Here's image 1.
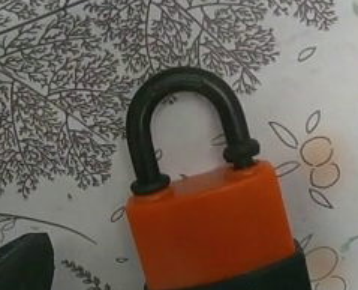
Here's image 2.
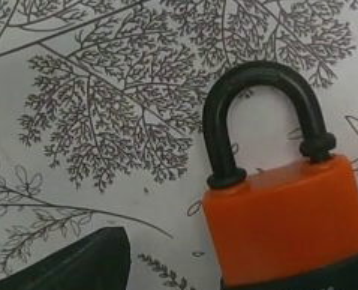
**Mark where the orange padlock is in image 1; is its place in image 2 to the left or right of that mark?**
right

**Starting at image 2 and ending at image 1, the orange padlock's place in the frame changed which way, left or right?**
left

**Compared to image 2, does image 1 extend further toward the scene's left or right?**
right

